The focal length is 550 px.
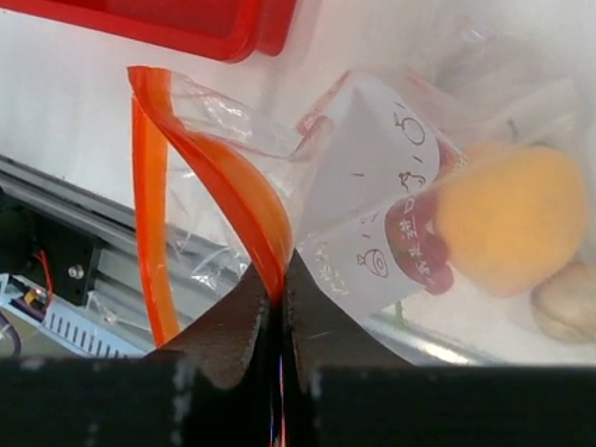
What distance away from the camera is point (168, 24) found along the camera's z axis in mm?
463

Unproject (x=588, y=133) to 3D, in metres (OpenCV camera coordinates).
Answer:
(0.173, -0.054, 0.331)

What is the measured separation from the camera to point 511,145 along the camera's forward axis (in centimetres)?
33.7

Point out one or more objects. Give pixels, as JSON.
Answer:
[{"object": "zipper", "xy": [153, 192]}]

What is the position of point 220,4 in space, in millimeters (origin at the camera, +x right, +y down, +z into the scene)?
(-63, -177, 440)

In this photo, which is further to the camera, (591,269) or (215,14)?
(215,14)

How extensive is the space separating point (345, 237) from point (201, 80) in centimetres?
18.6

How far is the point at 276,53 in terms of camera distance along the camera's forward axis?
41.4cm

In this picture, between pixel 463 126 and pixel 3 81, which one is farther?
pixel 3 81

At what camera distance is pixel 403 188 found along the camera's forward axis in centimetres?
37.3

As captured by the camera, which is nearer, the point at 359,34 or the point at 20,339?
the point at 359,34

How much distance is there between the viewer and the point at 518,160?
1.057 ft

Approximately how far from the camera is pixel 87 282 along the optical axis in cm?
50.8

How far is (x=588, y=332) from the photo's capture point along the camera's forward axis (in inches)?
13.09

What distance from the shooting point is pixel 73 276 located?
0.51 m

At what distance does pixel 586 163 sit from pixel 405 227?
117mm

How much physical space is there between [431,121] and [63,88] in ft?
1.21

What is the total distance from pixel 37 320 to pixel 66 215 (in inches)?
4.70
